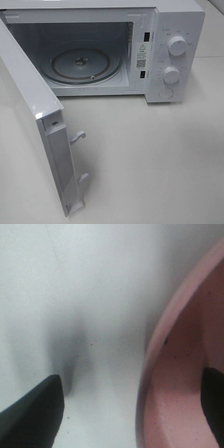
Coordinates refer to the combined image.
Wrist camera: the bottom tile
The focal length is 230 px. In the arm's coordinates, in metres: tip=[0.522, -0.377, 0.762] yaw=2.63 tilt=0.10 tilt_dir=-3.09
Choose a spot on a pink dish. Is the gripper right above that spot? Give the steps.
Pink dish: pixel (174, 341)
Going straight down, the gripper lands at: (126, 382)
Error right in the image ~ 0.024 m
Error up in the image ~ 0.025 m
Image right, in the arm's axes = (cos(yaw), sin(yaw)) = (cos(2.63), sin(2.63)) = (-0.872, 0.490)
Image up, in the arm's axes = (-sin(yaw), cos(yaw)) = (-0.490, -0.872)
Move = error right * image right + error up * image up = 0.024 * (-0.872, 0.490) + 0.025 * (-0.490, -0.872) = (-0.033, -0.010) m
Goal = tip + move = (0.522, -0.377) + (-0.033, -0.010) = (0.489, -0.387) m
Length of the move = sqrt((-0.033)**2 + (-0.010)**2) = 0.034 m
Lined up (within 0.02 m)? 0.034 >= 0.02, so no
